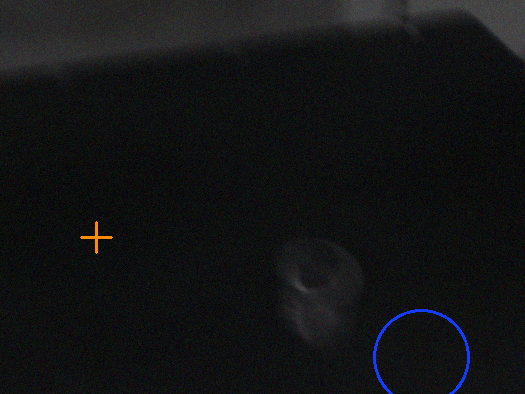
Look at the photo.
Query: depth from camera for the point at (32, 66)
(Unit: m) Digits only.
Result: 1.060
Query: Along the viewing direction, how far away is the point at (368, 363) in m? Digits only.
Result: 0.424
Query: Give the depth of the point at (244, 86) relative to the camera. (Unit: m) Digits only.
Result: 0.739
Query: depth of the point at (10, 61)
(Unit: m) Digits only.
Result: 1.035
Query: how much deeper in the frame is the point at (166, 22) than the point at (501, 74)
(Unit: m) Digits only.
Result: 0.355
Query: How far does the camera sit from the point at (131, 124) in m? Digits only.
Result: 0.686
